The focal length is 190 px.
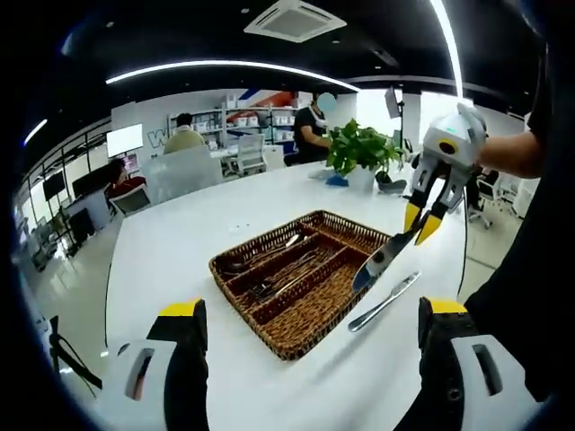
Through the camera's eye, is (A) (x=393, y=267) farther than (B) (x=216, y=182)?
No

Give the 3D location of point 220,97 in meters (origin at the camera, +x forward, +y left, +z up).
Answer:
(3.820, 2.195, 3.216)

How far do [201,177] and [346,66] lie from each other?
15.940 ft

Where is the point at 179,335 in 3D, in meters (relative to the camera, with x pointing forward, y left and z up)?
(0.060, 0.057, -0.052)

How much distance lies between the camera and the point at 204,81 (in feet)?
10.495

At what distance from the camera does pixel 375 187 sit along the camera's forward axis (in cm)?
92.4

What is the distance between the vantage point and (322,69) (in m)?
3.868

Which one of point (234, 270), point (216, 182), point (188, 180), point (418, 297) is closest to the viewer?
point (418, 297)

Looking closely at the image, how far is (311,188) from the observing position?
0.909m

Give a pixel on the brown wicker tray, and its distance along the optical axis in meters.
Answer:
(296, 346), 0.212 meters

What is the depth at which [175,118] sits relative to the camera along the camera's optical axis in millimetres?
3271

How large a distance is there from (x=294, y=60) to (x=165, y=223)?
4.606 m

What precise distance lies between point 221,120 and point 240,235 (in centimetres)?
480.2

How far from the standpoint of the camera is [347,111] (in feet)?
17.462

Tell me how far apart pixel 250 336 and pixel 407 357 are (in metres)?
0.256

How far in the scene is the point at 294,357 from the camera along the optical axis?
0.224 m

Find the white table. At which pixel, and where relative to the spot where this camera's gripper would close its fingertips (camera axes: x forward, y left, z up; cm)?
(225, 215), offset (53.1, 29.1, 6.8)

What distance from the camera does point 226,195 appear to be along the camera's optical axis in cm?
85.6

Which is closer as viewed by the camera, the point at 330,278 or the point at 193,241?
the point at 330,278
